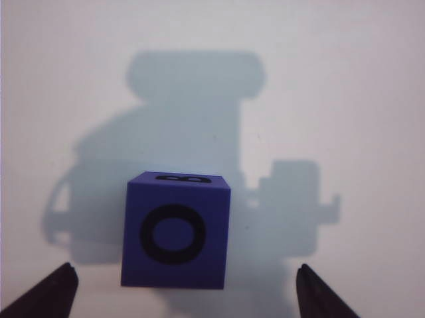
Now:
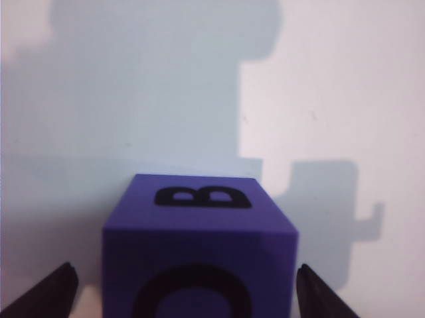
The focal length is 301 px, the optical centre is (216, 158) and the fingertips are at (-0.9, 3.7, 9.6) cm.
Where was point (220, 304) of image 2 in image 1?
[190, 228]
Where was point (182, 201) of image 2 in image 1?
[171, 179]
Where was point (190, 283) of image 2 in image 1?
[172, 215]
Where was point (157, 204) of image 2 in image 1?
[156, 179]
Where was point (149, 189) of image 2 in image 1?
[152, 175]
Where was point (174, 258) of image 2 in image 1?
[164, 199]
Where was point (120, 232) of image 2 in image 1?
[136, 183]
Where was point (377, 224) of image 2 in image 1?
[335, 209]
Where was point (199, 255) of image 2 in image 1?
[178, 198]
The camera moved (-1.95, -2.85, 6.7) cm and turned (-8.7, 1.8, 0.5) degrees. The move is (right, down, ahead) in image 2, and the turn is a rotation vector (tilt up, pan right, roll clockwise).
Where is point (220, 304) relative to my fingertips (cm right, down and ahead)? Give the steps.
In image 1: (190, 228)
Lens distortion: small
Without the rotation = (190, 228) rotated by (8.7, -1.8, -0.5) degrees = (182, 182)
Disparity in y = 182 − 304 = -122 px
Pixels from centre = 182 − 158 = 24 px
Depth = (focal length × move down − pixels from centre × move ahead) / disparity = (301 × (-2.85) − 24 × 6.7) / (-122) = (-857.85 − 160.8) / (-122) = -1018.65 / (-122) = 8.3 cm
Right of the camera = (x − centre x) × depth / focal length = (220 − 216) × 8.3 / 301 = 0.1 cm
Down from the camera = (y − centre y) × depth / focal length = (304 − 158) × 8.3 / 301 = 4.0 cm
From the fingertips = (right, down, depth) − fingertips = (0.1, 4.0, 8.3) − (-0.9, 3.7, 9.6) = (1.0, 0.3, -1.3) cm
Between the fingers? yes
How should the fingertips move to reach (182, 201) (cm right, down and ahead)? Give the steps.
In image 1: (171, 179)
Lens distortion: small
Without the rotation = (171, 179) rotated by (8.7, -1.8, -0.5) degrees = (161, 134)
Disparity in y = 134 − 201 = -67 px
Pixels from centre = 134 − 158 = -24 px
Depth = (focal length × move down − pixels from centre × move ahead) / disparity = (301 × (-2.85) − (-24) × 6.7) / (-67) = (-857.85 − (-160.8)) / (-67) = -697.05 / (-67) = 10.4 cm
Right of the camera = (x − centre x) × depth / focal length = (182 − 216) × 10.4 / 301 = -1.2 cm
Down from the camera = (y − centre y) × depth / focal length = (201 − 158) × 10.4 / 301 = 1.5 cm
From the fingertips = (right, down, depth) − fingertips = (-1.2, 1.5, 10.4) − (-0.9, 3.7, 9.6) = (-0.3, -2.2, 0.8) cm
Between the fingers? no
